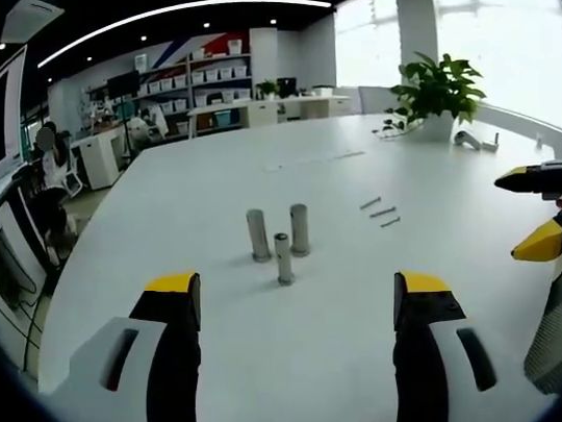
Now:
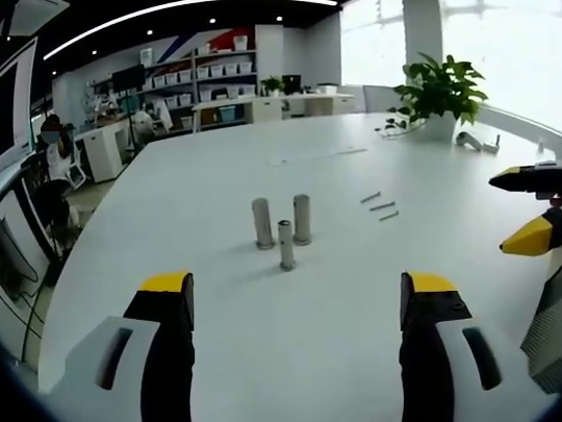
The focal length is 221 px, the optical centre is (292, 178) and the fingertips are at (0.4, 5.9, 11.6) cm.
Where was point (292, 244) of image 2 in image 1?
[290, 256]
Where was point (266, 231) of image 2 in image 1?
[263, 243]
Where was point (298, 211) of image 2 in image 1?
[295, 221]
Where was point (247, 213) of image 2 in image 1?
[242, 223]
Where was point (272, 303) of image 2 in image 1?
[270, 319]
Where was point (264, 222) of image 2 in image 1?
[260, 233]
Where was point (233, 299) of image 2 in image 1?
[230, 314]
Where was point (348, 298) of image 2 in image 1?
[349, 311]
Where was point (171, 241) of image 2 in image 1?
[166, 251]
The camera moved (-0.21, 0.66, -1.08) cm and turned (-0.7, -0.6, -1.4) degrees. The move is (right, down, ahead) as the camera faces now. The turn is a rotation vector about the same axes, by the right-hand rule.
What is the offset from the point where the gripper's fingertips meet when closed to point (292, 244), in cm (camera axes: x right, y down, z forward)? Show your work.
In image 1: (290, 256)
Lens distortion: small
Without the rotation = (290, 256) rotated by (0.7, 0.6, 1.4) degrees = (290, 253)
Parallax in y = 253 − 244 = 9 px, too small to triangulate
Estimated depth ≈ 22.6 cm
Right of the camera ≈ 0.1 cm
Down from the camera ≈ 7.0 cm
Offset = (right, down, depth) − fingertips = (0.1, 7.0, 22.6) − (0.4, 5.9, 11.6) = (-0.3, 1.1, 11.0) cm
Would the fingertips close on that exact spot? no
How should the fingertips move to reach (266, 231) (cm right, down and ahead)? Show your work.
In image 1: (263, 243)
Lens distortion: small
Without the rotation = (263, 243) rotated by (0.7, 0.6, 1.4) degrees = (264, 239)
Parallax in y = 239 − 231 = 8 px, too small to triangulate
Estimated depth ≈ 26.2 cm
Right of the camera = (x − centre x) × depth ÷ focal length = (266 − 292) × 26.2 ÷ 221 = -3.1 cm
Down from the camera = (y − centre y) × depth ÷ focal length = (231 − 178) × 26.2 ÷ 221 = 6.3 cm
Offset = (right, down, depth) − fingertips = (-3.1, 6.3, 26.2) − (0.4, 5.9, 11.6) = (-3.5, 0.4, 14.6) cm
Would the fingertips close on that exact spot? no
